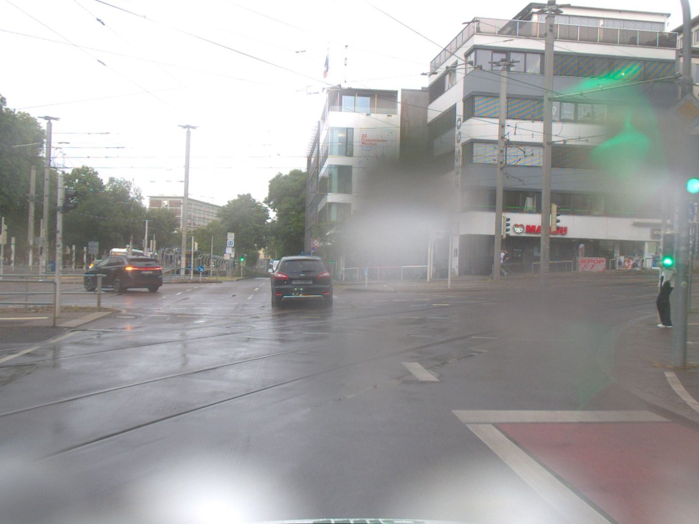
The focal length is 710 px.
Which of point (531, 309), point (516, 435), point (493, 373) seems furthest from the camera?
point (531, 309)

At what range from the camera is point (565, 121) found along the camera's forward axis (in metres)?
50.0

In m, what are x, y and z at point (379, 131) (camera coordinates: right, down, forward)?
(2.62, -10.77, 61.06)

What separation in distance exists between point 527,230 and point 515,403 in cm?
4330

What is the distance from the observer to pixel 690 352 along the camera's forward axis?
11.6m

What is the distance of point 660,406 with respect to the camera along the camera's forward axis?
7506 millimetres

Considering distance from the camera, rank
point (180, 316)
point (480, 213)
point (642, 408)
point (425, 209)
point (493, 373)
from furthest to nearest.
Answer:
point (425, 209)
point (480, 213)
point (180, 316)
point (493, 373)
point (642, 408)

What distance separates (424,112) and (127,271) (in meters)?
39.3

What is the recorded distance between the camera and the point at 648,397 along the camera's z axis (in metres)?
7.95

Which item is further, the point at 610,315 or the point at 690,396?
the point at 610,315

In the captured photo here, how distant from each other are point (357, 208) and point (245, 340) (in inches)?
1911

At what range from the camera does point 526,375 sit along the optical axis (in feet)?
31.3

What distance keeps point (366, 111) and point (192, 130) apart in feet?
51.4

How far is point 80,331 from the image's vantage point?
13.7 meters

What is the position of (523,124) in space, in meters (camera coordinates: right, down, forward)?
(12.15, -9.15, 49.54)

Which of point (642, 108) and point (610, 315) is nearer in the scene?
point (610, 315)

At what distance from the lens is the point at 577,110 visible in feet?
165

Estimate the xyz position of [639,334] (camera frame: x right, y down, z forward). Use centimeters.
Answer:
(562, 134, 1382)

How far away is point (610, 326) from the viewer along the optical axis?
51.7 feet

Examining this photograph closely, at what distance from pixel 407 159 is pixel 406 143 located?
1354mm

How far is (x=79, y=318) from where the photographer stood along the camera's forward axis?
15812mm

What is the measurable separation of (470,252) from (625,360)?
1926 inches

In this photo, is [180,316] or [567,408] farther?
[180,316]
